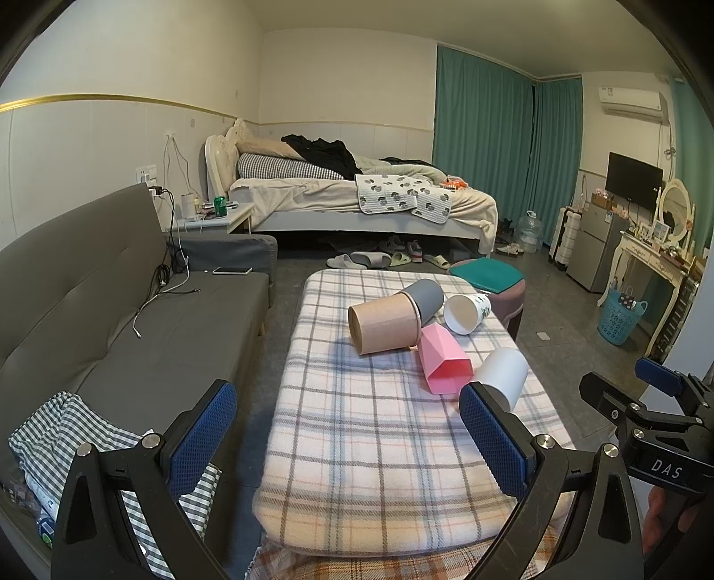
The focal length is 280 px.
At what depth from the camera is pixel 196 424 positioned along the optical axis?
7.5cm

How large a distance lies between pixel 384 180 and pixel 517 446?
196.0 cm

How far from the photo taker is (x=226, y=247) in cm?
107.9

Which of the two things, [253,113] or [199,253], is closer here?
[199,253]

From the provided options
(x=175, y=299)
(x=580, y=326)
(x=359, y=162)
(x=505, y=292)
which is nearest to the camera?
(x=505, y=292)

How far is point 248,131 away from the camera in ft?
6.863

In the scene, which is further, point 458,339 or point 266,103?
point 266,103

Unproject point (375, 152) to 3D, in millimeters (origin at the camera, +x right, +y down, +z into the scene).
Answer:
(328, -1797, 2871)

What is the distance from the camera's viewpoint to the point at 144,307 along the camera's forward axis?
0.831 m

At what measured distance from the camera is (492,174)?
119.38 inches

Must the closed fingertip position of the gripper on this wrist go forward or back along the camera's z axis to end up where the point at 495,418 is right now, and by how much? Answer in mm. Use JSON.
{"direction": "back", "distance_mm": 50}

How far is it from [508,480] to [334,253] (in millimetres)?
2078

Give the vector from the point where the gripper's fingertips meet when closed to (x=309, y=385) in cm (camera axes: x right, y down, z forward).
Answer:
(-5.0, 7.1, 21.9)

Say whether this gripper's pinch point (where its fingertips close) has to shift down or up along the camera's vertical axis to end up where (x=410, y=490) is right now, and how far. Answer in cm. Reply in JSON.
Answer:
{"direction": "down", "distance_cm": 15.3}

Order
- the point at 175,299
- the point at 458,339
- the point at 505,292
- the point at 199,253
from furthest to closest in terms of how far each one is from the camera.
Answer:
the point at 199,253 > the point at 175,299 > the point at 505,292 > the point at 458,339

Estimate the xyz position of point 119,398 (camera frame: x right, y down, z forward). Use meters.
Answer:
(-0.575, 0.234, 0.484)

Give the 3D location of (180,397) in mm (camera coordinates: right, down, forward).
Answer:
(-395, 218, 535)

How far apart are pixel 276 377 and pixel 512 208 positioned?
3.871m

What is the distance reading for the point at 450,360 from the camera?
31.5cm

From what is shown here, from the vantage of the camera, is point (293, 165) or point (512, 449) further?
point (293, 165)

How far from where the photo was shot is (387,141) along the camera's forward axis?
9.224 feet

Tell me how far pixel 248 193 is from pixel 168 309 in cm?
115.0

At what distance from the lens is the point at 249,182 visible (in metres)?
1.700

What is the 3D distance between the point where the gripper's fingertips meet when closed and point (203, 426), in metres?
0.072

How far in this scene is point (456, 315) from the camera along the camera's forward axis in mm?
466

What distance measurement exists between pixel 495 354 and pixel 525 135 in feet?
13.599

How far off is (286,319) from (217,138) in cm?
140.1
